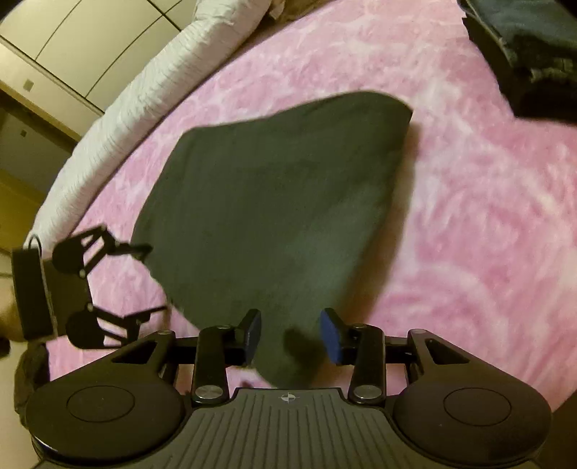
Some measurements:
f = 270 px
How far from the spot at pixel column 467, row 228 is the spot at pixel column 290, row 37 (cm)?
My estimate is 47.2 centimetres.
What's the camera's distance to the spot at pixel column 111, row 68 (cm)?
Close to 120.7 centimetres.
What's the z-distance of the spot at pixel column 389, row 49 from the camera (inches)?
Somewhere near 10.3 inches.
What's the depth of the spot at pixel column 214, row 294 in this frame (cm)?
The camera is 21.9 centimetres from the spot at pixel column 214, row 294.
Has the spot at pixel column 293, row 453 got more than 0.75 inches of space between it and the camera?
yes
